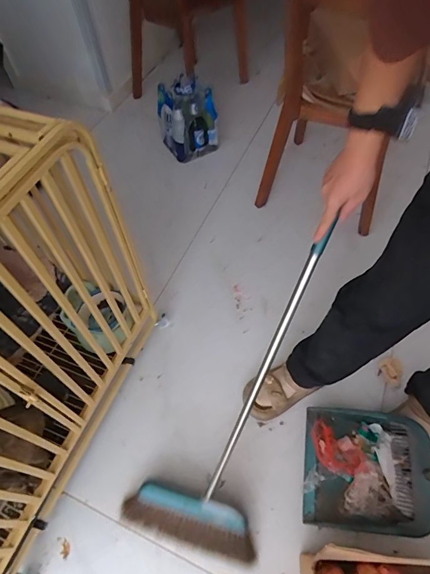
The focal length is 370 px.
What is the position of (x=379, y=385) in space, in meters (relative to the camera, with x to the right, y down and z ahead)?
(0.475, 0.285, 1.082)

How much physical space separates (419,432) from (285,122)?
93.8 centimetres

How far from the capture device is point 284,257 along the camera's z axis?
51.25 inches

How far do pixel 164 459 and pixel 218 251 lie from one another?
0.710 m

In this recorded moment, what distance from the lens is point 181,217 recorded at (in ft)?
4.657

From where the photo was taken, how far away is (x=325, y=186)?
24.01 inches

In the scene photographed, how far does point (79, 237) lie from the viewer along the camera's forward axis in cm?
99.8

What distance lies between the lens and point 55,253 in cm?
102.8

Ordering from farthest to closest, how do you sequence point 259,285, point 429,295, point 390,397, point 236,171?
point 236,171, point 259,285, point 390,397, point 429,295

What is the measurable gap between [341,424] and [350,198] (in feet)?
2.049

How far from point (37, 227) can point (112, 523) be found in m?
0.755

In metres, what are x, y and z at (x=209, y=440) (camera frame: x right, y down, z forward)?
(-0.016, 0.418, 1.017)

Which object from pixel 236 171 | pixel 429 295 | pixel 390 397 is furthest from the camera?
pixel 236 171

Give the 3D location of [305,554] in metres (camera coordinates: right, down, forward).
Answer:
(0.210, 0.623, 0.870)

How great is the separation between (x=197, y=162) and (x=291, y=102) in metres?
0.567

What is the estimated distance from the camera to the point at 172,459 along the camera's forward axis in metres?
0.987

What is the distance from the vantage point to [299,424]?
3.374ft

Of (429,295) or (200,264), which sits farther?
(200,264)

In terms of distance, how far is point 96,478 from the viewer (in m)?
0.955

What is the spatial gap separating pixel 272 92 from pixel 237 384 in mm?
1634

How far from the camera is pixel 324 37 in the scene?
1.163 metres

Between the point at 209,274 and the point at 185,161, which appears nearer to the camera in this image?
the point at 209,274

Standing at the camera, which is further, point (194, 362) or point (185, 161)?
point (185, 161)
